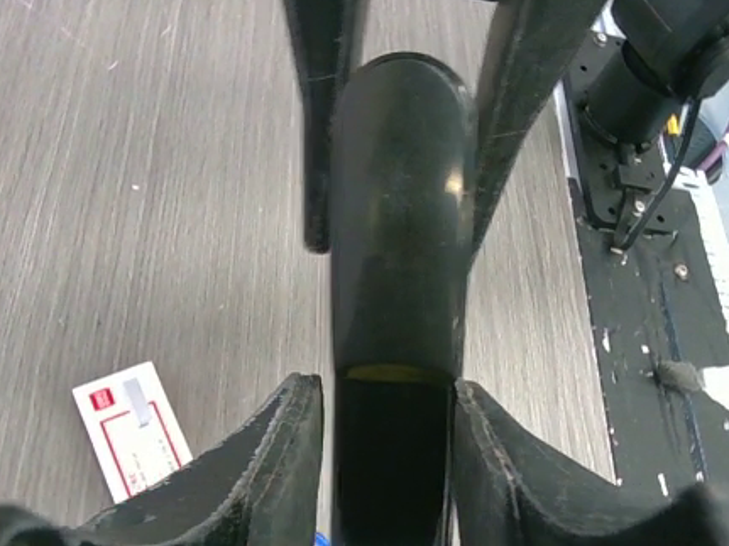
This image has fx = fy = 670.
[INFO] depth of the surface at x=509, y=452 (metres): 0.095
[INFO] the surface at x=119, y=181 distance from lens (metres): 0.398
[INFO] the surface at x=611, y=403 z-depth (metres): 0.398
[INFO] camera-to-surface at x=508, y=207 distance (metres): 0.457
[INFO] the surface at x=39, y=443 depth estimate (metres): 0.317
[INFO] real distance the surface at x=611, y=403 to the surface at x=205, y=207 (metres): 0.274
